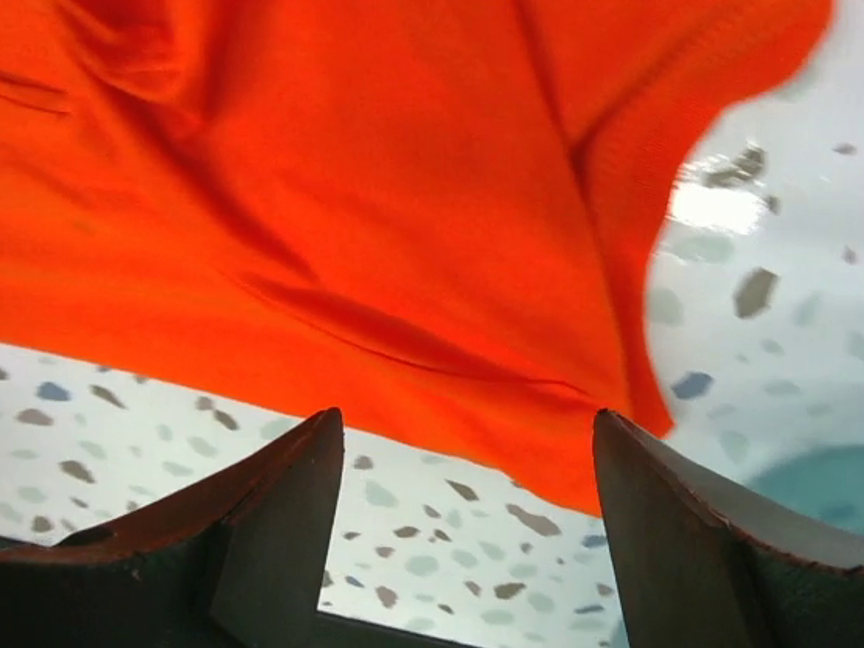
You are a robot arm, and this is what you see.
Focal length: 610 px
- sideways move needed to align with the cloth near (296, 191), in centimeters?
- left 6.1 cm
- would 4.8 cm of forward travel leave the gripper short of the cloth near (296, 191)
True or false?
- true
